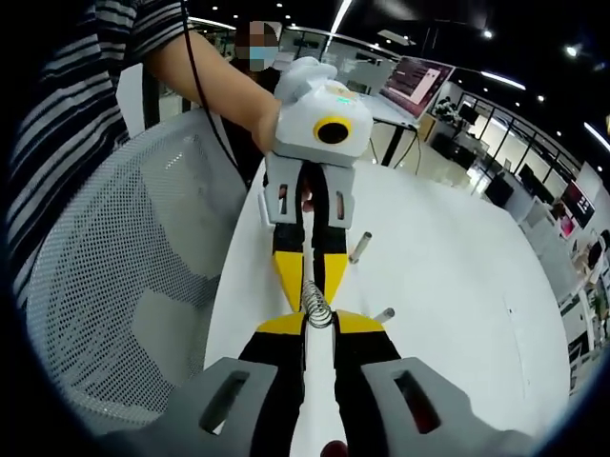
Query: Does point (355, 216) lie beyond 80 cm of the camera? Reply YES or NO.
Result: NO.
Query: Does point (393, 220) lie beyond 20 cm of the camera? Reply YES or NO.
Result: YES.
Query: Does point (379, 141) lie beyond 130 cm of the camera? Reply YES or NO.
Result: YES.
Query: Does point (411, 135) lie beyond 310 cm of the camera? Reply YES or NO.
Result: YES.
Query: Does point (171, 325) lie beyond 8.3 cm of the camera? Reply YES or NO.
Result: YES.
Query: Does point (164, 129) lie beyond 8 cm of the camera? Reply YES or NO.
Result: YES.
